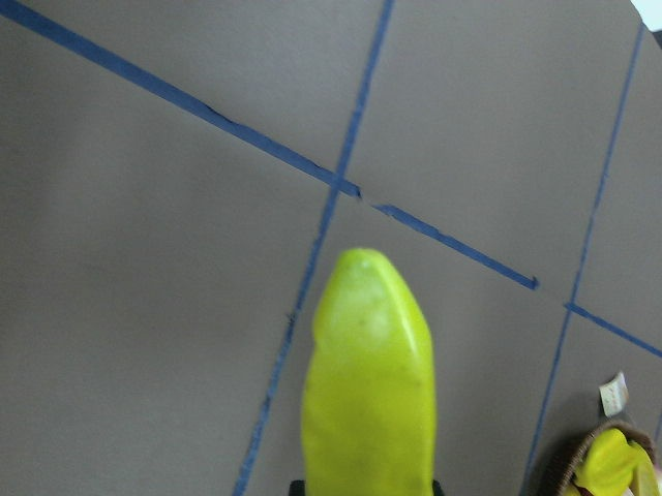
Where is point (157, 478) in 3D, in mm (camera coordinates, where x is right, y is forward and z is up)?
(-115, 319, -152)

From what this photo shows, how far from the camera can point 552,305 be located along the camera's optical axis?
59.3cm

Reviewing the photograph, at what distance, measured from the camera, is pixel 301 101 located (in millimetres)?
353

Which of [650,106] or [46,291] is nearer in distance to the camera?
[46,291]

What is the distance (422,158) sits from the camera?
0.433 m

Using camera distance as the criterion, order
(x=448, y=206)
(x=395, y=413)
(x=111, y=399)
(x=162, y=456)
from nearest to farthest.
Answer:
1. (x=395, y=413)
2. (x=111, y=399)
3. (x=162, y=456)
4. (x=448, y=206)

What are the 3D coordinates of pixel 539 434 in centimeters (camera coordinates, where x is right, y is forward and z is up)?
(26.2, 60.5, -23.2)

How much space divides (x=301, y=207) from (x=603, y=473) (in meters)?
0.496

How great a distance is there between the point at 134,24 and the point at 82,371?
207 mm

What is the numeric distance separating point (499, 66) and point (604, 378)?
1.597 feet

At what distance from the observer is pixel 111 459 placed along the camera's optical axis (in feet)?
0.984

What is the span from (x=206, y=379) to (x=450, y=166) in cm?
28.9

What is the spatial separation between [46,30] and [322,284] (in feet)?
0.788

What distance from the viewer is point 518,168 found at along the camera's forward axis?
1.709 ft

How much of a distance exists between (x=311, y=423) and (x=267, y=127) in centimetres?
24.9

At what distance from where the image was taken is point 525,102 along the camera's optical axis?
1.693 feet

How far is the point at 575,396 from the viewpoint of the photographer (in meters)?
0.652

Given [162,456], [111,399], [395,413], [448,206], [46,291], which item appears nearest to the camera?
[395,413]

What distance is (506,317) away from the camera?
538 mm

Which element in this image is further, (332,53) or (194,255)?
(332,53)

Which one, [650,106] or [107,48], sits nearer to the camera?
[107,48]

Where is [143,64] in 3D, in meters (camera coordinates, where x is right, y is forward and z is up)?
(-0.112, 0.287, 0.111)

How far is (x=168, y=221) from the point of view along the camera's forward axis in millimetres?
305
